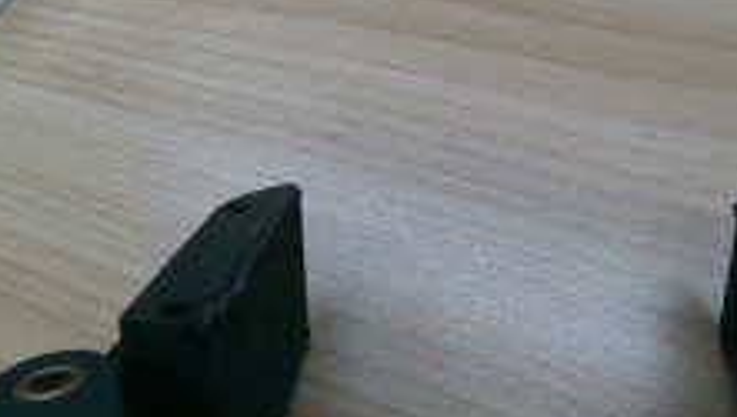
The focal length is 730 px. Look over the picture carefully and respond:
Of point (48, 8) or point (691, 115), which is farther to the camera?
point (48, 8)

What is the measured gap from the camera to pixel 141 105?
0.133 metres

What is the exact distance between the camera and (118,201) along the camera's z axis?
12.3 centimetres

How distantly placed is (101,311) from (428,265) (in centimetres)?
5.0

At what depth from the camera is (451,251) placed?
0.368 ft

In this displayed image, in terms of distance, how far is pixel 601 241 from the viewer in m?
0.110

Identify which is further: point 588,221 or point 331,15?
point 331,15

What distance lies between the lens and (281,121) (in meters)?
0.128

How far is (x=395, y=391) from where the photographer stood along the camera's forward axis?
0.337 ft

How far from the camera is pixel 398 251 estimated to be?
0.372 feet

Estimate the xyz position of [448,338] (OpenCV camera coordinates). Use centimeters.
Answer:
(1.2, 1.9, 10.6)

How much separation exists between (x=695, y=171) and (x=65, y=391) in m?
0.096

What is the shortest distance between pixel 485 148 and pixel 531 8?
0.033 metres

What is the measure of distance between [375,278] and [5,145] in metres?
0.069

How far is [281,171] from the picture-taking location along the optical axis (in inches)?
4.84

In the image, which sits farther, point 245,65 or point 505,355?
point 245,65

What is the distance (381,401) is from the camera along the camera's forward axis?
102mm

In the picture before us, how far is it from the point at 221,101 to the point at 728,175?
8.8 centimetres

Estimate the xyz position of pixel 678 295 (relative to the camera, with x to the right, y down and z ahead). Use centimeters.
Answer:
(4.7, 1.3, 10.5)

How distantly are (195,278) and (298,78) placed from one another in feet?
0.219

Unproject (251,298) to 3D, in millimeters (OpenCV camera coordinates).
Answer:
(-12, 9, 76)
